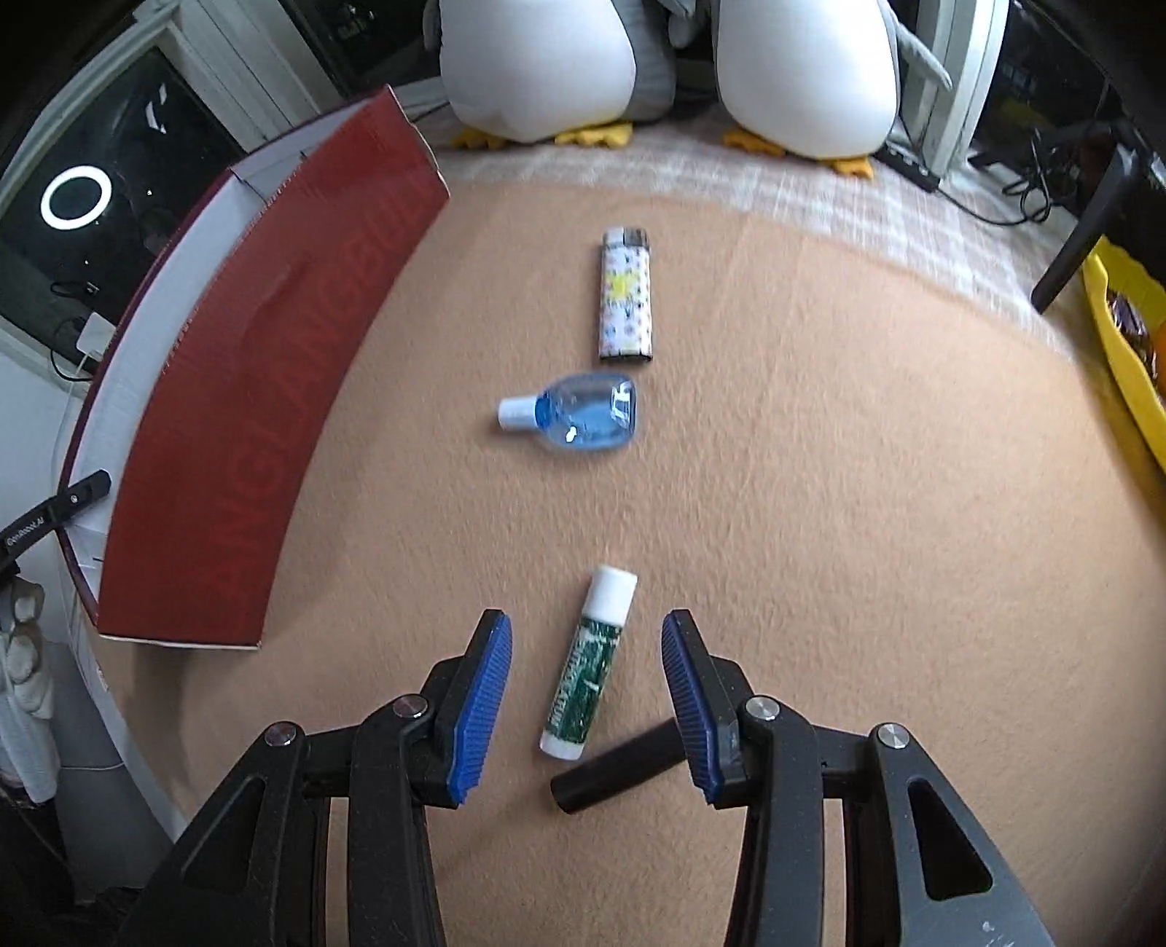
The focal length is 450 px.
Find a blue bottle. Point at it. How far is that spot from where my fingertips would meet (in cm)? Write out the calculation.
Where the fingertips would meet: at (588, 629), depth ≈ 12.9 cm
Blue bottle: at (584, 419), depth ≈ 17.6 cm
Ahead = object depth - fingertip depth = 17.6 - 12.9 = 4.7 cm
Right of the fingertips ≈ -0.1 cm
Down from the fingertips ≈ -7.1 cm
Total distance = √(ahead² + right² + down²) = √(4.7² + (-0.1)² + (-7.1)²) = 8.5 cm
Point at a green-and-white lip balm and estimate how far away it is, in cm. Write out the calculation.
Pixel: (589, 663)
Edges: (566, 657), (610, 671)
Size in the image = √((610 - 566)² + (671 - 657)²) = 46 px
Actual size ≈ 1.6 cm
Distance = focal length × actual size / size in the image = 450 × 1.6 / 46 = 15.7 cm
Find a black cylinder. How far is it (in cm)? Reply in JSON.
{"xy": [619, 763], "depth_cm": 13.7}
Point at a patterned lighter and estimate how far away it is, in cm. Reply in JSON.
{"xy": [624, 294], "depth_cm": 18.7}
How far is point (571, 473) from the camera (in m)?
0.180
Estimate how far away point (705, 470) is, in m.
0.170
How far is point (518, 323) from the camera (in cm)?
20.5
